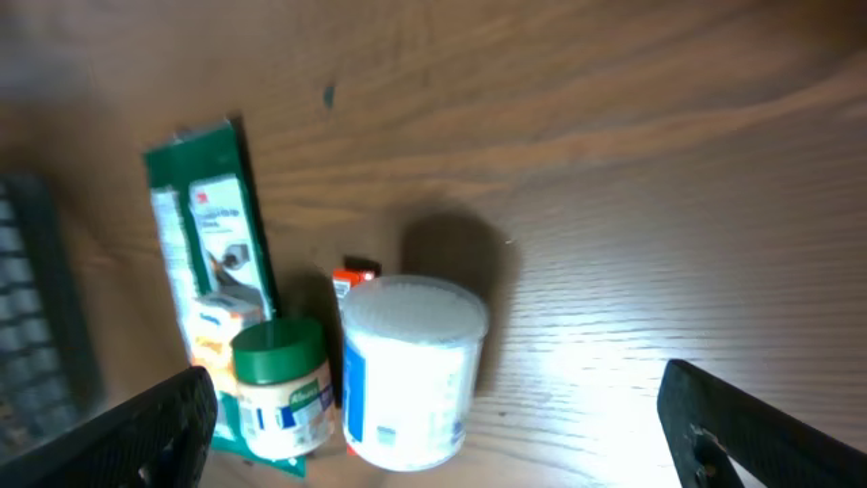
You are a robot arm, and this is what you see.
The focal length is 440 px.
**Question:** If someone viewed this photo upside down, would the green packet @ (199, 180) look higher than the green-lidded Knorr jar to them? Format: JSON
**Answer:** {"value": "no"}

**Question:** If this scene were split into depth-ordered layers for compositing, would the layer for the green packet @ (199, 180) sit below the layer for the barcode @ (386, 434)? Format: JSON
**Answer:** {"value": "yes"}

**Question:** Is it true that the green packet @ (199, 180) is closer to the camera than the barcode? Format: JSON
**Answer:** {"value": "no"}

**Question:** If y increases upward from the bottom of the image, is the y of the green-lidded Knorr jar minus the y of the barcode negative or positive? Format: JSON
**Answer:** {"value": "positive"}

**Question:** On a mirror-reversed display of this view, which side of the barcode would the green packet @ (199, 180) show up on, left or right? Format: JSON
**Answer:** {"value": "right"}

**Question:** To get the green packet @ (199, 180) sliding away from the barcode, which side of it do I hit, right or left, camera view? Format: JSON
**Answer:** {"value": "right"}

